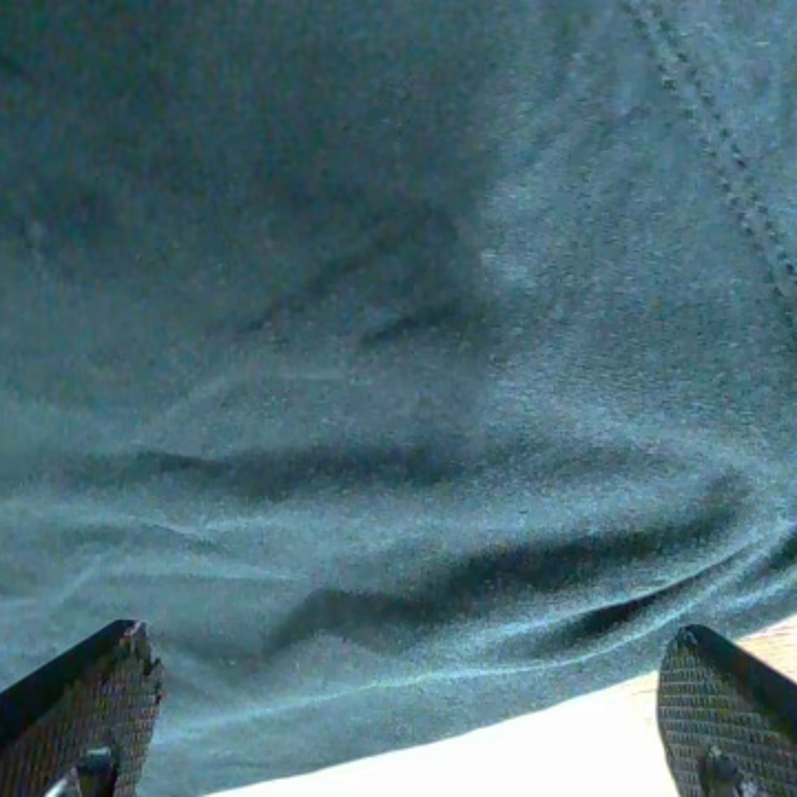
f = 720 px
Report the horizontal and vertical correction that brings the gripper in line with the T-shirt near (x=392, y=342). Answer in a sentence.
Move 0.3 centimeters left and 1.8 centimeters up.
What advance is still needed to bring the fingertips level with the T-shirt? Tell me briefly.
Estimated 7.2 centimeters.
